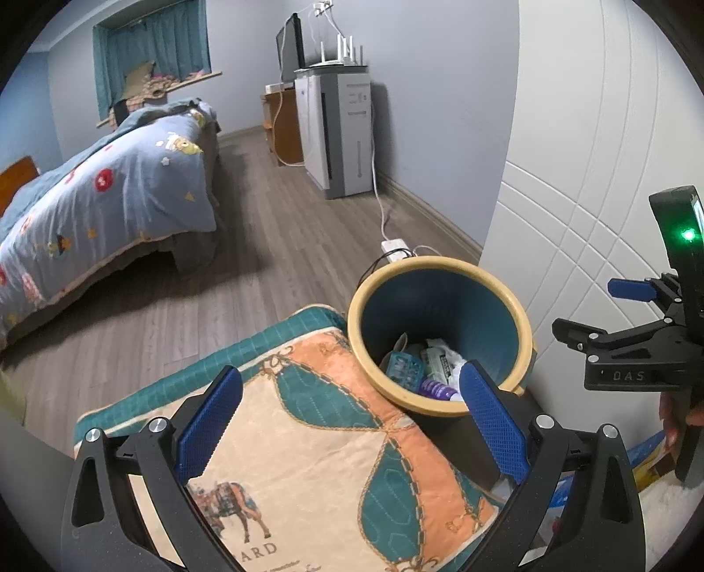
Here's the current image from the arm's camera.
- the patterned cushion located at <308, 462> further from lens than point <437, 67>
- No
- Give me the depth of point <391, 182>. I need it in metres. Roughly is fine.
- 1.12 metres
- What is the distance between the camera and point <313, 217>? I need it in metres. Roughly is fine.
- 1.06 metres
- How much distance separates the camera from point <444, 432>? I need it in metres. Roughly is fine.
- 0.46 metres
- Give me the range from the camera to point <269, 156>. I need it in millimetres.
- 1773 millimetres
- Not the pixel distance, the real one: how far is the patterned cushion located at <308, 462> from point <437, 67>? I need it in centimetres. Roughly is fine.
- 98 centimetres
